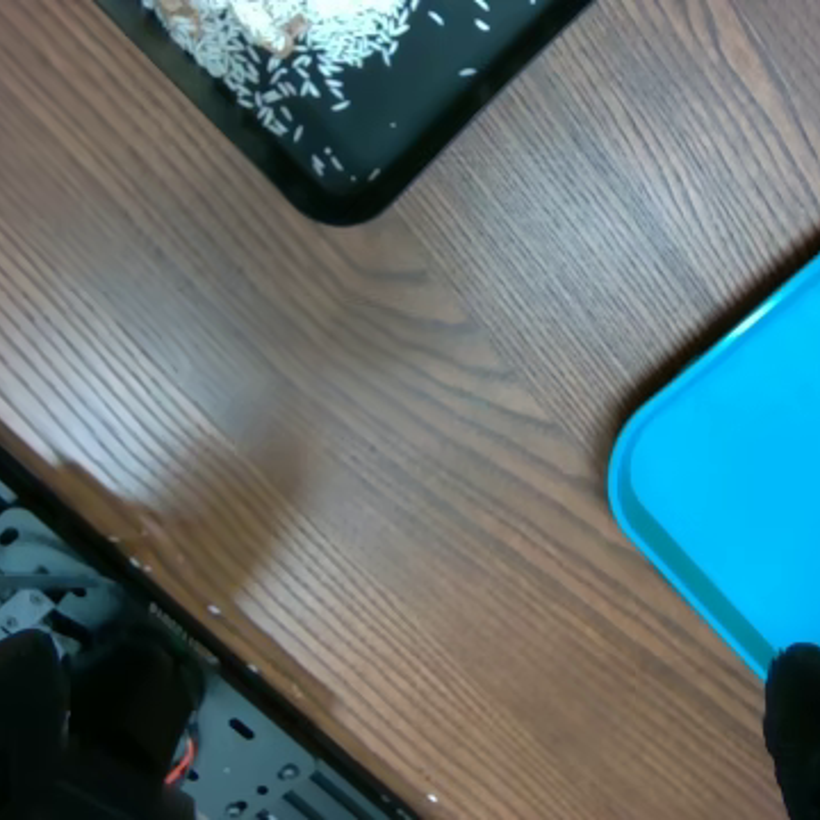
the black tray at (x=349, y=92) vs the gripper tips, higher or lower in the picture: higher
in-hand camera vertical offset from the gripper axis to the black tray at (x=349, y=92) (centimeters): up by 6
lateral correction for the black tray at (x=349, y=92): left
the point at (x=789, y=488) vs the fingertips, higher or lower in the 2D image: higher
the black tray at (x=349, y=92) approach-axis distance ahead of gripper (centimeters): 26
